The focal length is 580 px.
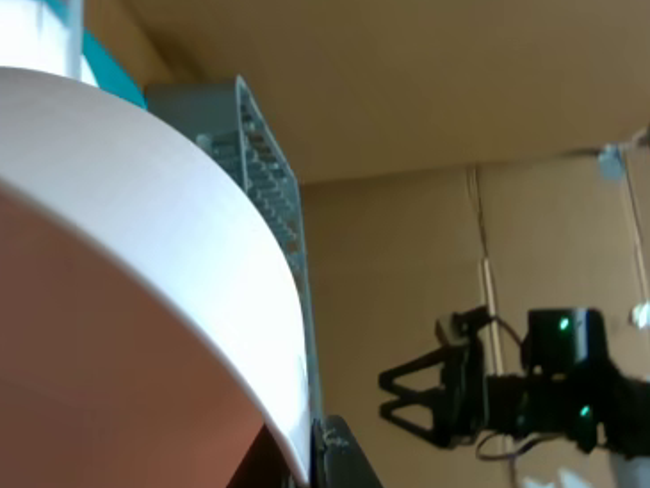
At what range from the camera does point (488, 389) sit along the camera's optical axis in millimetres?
578

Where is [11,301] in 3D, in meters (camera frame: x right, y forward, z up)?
(-0.077, 0.138, -0.014)

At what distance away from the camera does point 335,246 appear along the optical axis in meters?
1.221

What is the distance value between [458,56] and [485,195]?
499mm

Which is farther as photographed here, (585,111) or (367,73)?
(585,111)

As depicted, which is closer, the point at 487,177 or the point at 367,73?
the point at 367,73

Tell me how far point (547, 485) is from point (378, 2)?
92.1 centimetres

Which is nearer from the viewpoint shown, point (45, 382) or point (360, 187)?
point (45, 382)

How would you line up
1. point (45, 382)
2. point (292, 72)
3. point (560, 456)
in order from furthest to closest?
point (560, 456)
point (292, 72)
point (45, 382)

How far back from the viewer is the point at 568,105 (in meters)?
0.936

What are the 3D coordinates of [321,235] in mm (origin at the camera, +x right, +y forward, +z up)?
(-9, 1228, 17)

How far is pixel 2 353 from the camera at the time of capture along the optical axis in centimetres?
14.2

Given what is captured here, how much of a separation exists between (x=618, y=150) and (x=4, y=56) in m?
1.172

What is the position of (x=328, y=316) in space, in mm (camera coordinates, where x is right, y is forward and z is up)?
(6, 1192, -147)

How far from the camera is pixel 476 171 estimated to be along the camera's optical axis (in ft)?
4.005

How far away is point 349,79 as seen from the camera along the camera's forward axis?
79.3cm

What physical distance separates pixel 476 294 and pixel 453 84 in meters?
0.492

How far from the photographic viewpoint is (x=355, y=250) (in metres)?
1.216

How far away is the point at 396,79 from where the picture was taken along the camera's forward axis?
2.645 feet

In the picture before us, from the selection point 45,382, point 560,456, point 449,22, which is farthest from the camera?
point 560,456

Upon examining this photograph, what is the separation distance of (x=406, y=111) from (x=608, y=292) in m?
0.586

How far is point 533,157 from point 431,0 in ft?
1.996

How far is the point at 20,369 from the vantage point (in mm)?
143
